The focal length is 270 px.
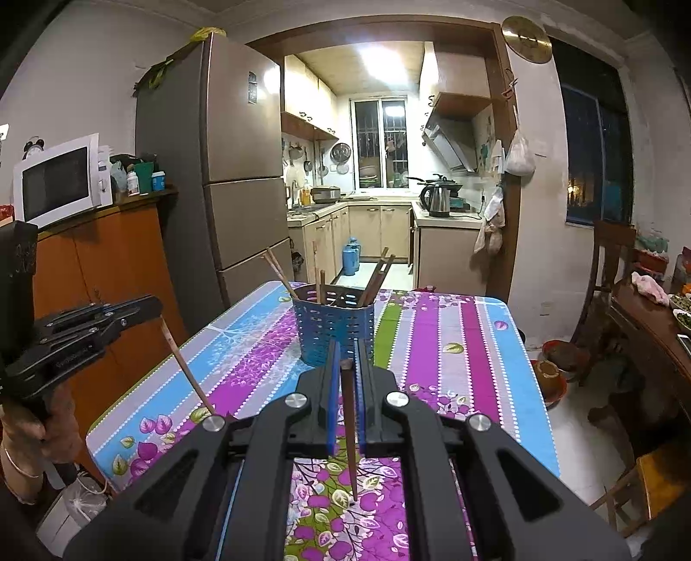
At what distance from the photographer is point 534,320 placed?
1.448 meters

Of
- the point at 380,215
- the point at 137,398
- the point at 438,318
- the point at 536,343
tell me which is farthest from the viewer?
the point at 380,215

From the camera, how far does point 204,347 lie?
1.820ft

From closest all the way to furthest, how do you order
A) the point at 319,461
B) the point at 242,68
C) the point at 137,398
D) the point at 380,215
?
the point at 319,461 → the point at 137,398 → the point at 242,68 → the point at 380,215

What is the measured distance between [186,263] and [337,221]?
1.873 metres

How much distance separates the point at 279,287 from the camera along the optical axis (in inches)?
34.09

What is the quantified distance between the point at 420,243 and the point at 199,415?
1.618 meters

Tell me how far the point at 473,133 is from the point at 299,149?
6.536ft

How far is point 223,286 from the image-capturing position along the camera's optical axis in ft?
3.330

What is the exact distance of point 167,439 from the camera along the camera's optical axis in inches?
12.02

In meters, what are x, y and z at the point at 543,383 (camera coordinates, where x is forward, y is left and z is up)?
(1.023, -1.019, -0.508)

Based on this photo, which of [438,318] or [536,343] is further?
[536,343]

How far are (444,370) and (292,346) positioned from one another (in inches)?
12.64

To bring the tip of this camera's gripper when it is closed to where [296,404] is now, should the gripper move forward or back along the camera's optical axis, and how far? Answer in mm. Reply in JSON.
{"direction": "back", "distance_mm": 53}

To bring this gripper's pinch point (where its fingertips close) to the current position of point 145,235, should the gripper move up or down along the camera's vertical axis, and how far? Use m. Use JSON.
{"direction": "up", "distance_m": 0.234}

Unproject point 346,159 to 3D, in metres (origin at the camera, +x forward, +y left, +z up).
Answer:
(3.323, 0.016, 1.716)

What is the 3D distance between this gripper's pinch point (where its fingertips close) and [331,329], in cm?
31.5

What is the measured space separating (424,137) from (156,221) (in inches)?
123.25

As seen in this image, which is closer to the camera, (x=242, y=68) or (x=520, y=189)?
(x=242, y=68)

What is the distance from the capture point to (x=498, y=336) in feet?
1.748

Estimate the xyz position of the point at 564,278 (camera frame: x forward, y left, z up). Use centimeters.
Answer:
(129.3, -141.4, 4.8)

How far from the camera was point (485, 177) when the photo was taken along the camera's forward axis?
1753 millimetres

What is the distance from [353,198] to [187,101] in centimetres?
268.3

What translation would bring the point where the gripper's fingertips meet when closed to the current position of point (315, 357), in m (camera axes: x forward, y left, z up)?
(0.356, 0.060, -0.100)

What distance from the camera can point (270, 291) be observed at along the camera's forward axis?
0.837 m

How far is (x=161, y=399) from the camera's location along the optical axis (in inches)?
15.19
